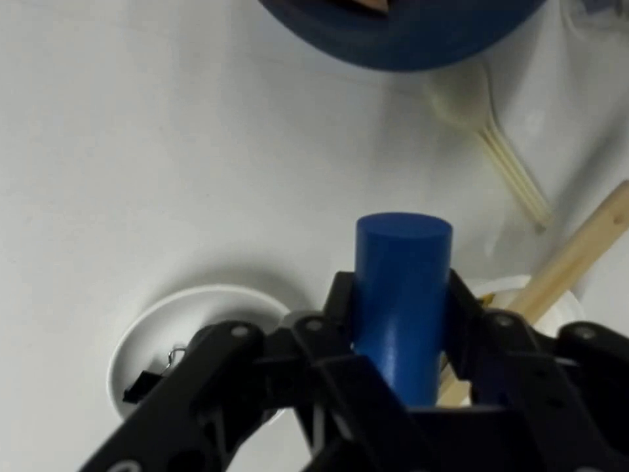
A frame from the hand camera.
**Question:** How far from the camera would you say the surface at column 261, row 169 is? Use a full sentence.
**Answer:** From the viewpoint of this photo, the surface at column 261, row 169 is 27.1 cm away.

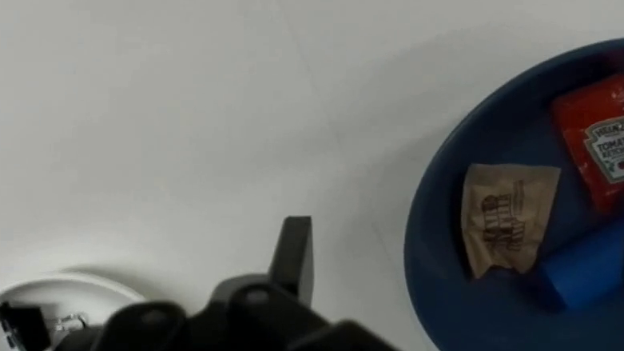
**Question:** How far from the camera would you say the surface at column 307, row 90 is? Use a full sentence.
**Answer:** From the viewpoint of this photo, the surface at column 307, row 90 is 28.6 cm away.

